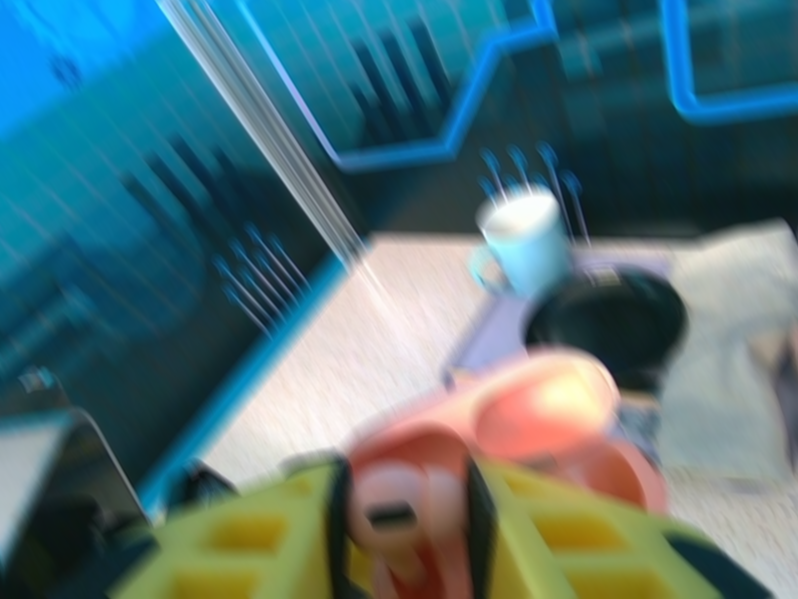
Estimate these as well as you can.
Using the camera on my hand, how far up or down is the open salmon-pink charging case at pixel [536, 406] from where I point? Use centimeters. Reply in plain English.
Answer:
About 1.0 centimetres up.
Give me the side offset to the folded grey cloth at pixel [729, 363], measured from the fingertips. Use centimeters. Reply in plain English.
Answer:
It's 24.3 centimetres right.
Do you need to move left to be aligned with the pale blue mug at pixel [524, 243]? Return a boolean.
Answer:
False
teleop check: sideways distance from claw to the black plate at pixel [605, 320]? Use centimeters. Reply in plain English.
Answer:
I'd say 20.0 centimetres right.
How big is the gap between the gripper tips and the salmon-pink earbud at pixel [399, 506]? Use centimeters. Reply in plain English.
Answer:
1.4 centimetres away.
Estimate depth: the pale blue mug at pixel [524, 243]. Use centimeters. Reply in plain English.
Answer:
About 49.3 centimetres from the camera.
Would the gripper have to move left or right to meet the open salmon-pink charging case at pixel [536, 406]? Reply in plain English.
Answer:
Right, judging by the image.
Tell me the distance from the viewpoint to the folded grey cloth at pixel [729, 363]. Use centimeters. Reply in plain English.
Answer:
Roughly 36.0 centimetres.
